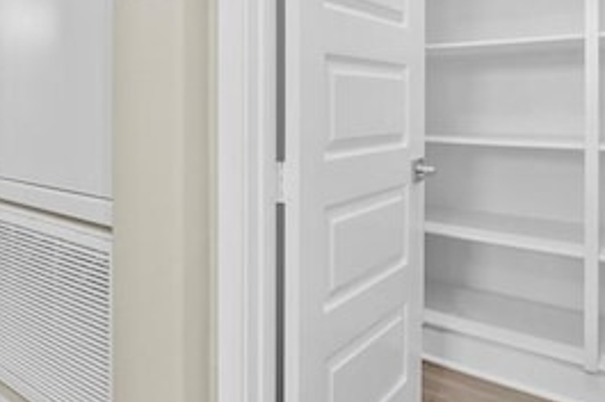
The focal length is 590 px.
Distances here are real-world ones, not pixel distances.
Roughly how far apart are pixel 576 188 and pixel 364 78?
1.54 metres

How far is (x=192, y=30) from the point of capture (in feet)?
3.72

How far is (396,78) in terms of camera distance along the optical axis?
166cm

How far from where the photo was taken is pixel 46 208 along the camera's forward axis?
158 centimetres

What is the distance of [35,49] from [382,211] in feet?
3.51

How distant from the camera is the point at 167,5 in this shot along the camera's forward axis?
1.11 metres

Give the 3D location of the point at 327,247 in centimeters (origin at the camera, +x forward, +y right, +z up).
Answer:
(137, 4, -9)

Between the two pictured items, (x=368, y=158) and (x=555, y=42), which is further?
(x=555, y=42)

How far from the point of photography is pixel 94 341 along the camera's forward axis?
5.04 feet

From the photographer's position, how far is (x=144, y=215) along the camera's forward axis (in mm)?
1208

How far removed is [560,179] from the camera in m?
2.73

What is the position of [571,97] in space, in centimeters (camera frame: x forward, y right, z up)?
(265, 104, 45)

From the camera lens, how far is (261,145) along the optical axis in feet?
3.86

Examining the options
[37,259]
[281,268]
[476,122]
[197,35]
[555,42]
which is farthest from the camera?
[476,122]

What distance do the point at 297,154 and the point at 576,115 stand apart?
5.93 ft

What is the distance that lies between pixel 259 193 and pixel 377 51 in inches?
22.6

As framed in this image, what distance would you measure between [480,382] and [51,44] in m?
2.00

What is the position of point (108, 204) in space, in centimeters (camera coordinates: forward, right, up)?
(144, -49, -1)

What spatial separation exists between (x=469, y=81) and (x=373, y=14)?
144 cm

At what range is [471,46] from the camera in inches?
96.1

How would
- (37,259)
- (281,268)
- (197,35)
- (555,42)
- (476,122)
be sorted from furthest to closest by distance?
(476,122), (555,42), (37,259), (281,268), (197,35)

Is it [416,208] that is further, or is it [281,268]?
[416,208]
